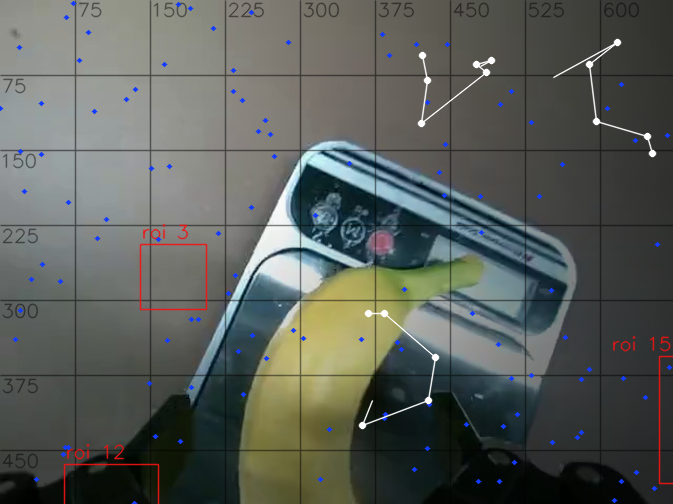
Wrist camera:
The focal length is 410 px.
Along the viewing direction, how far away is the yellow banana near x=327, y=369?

13.7 centimeters

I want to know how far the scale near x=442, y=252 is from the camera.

19.8 centimeters

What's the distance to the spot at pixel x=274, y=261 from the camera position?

19.2 centimeters

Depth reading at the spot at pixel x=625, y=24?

24.5 centimeters

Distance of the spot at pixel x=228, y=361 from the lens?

18.4 centimeters

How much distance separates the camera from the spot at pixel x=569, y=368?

21.6 centimeters

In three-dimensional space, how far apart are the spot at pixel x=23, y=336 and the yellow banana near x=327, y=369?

16.5 centimeters

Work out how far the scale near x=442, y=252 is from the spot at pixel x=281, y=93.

12.4 centimeters

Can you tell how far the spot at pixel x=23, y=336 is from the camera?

20.1 centimeters

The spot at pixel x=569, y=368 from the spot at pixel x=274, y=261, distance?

16.6 centimeters

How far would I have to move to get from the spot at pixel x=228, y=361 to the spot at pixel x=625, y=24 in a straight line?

29.8 centimeters

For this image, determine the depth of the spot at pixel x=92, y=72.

22.0 centimeters

